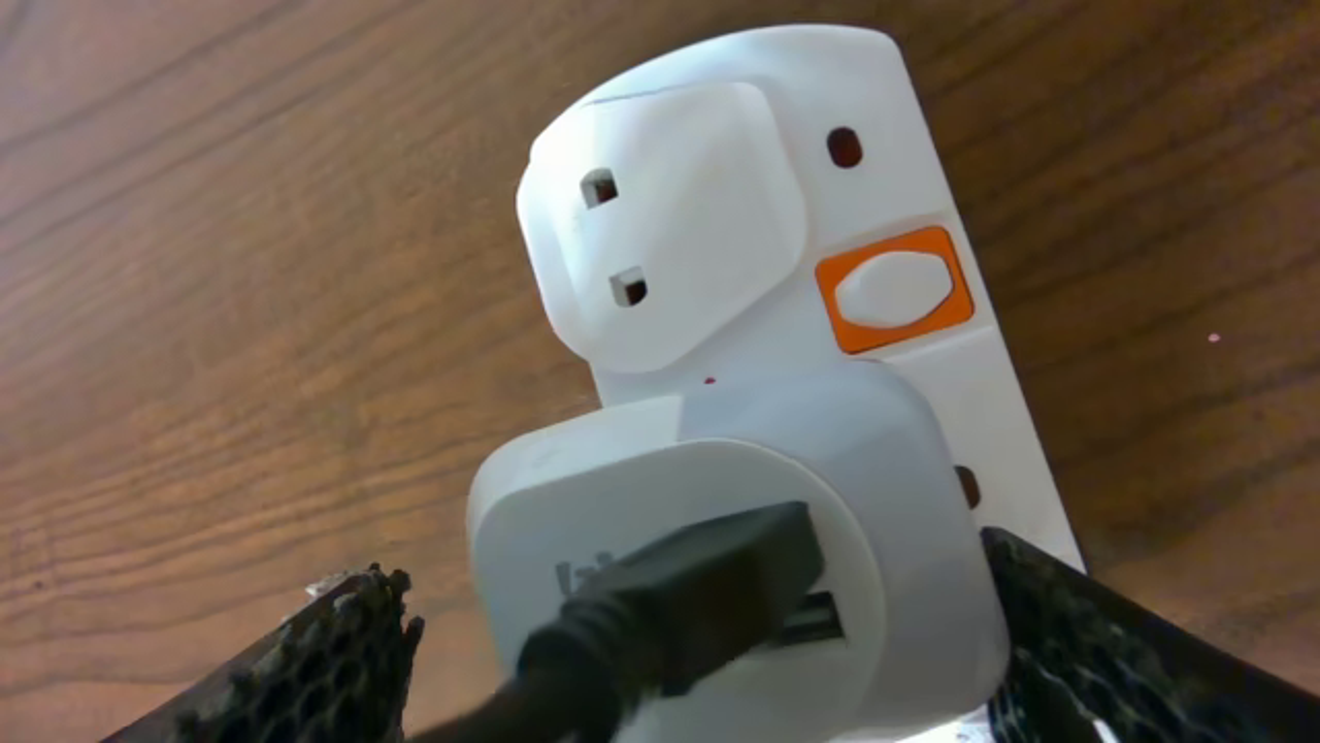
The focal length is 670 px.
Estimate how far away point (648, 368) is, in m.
0.111
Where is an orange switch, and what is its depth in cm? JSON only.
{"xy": [859, 337], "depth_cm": 10.3}
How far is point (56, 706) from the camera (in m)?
0.222
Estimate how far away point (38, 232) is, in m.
0.222
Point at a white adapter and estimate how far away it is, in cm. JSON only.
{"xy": [821, 440], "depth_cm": 7.4}
